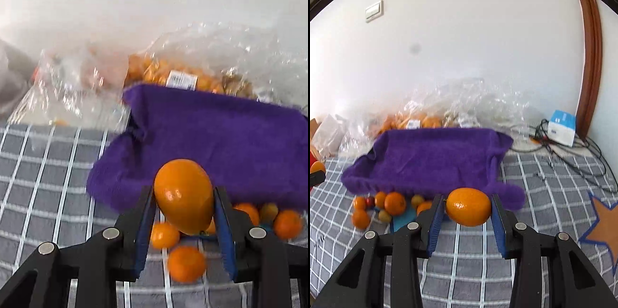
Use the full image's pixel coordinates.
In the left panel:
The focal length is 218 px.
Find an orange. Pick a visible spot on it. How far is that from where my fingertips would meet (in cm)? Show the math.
Where the fingertips would meet: pixel (183, 193), depth: about 13.1 cm
Orange: pixel (183, 195), depth: about 10.1 cm
Ahead = object depth - fingertip depth = 10.1 - 13.1 = -3.0 cm
Right of the fingertips: about 0.0 cm
Down from the fingertips: about -0.7 cm
Total distance = sqrt(ahead^2 + right^2 + down^2) = sqrt((-3.0)^2 + 0.0^2 + (-0.7)^2) = 3.1 cm
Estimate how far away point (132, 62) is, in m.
0.44
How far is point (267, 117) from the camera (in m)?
0.41
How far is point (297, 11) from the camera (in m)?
0.42
